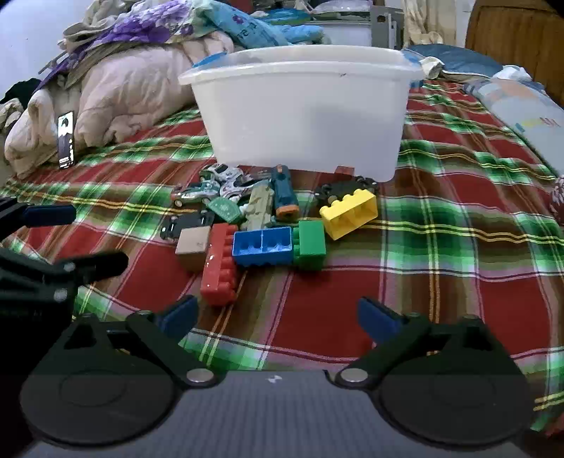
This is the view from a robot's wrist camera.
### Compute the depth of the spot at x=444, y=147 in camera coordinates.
12.5 in

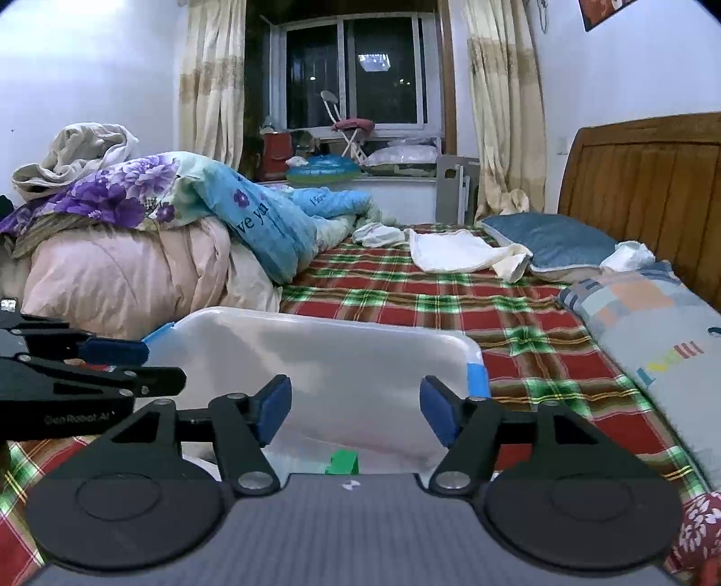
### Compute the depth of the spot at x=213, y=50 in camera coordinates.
63.5 in

